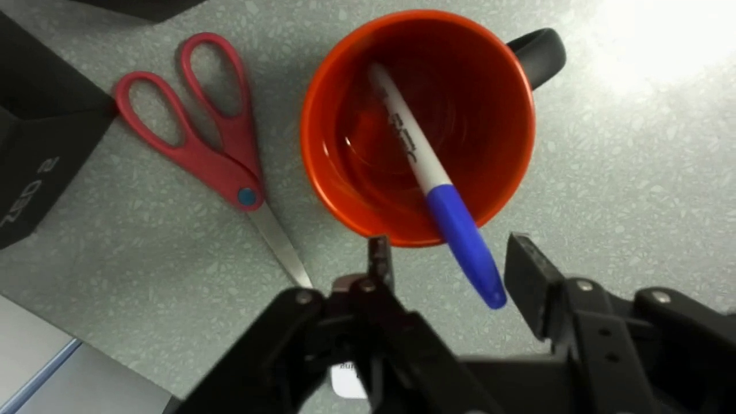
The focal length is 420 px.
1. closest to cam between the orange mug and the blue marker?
The blue marker
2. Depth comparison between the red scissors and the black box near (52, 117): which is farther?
The red scissors
